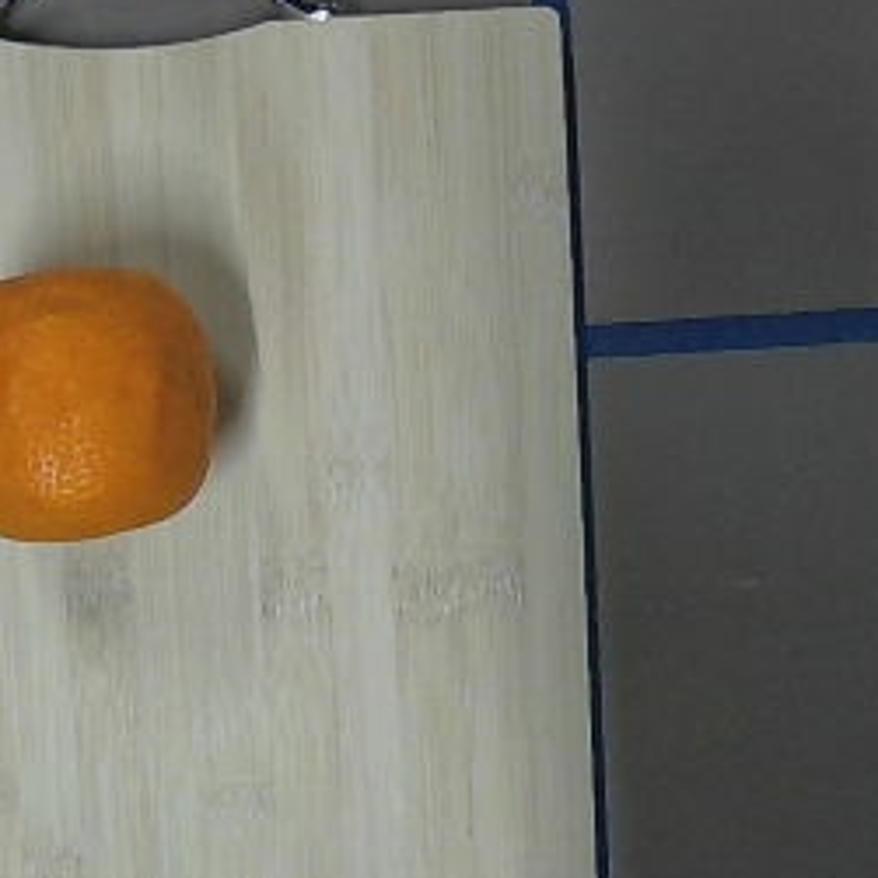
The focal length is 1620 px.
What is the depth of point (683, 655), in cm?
47.9
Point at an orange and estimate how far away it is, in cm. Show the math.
Position in the image: (75, 404)
Edge pixels: (57, 269), (88, 540)
Apparent size = √((88 − 57)² + (540 − 269)²) = 273 px
True size ≈ 6.9 cm
Depth = focal length × true size ÷ apparent size = 1620 × 6.9 ÷ 273 = 40.9 cm
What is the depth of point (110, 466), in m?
0.396
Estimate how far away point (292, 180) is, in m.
0.450
